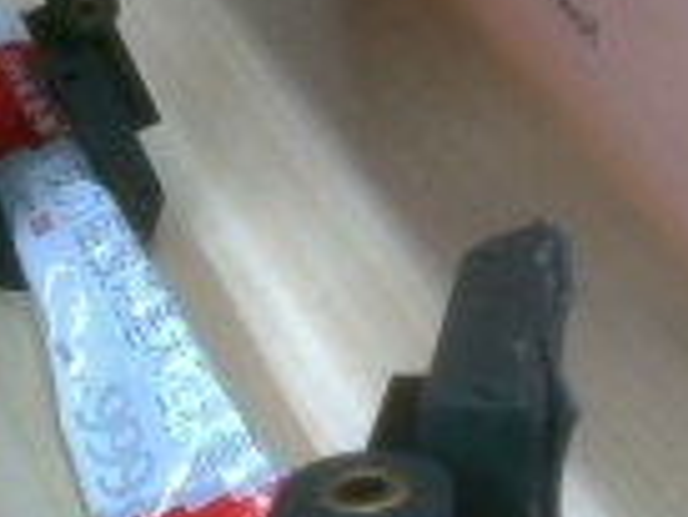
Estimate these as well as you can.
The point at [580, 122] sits 221 mm from the camera.
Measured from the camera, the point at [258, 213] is 222 mm away.
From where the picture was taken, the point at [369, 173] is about 224 mm away.
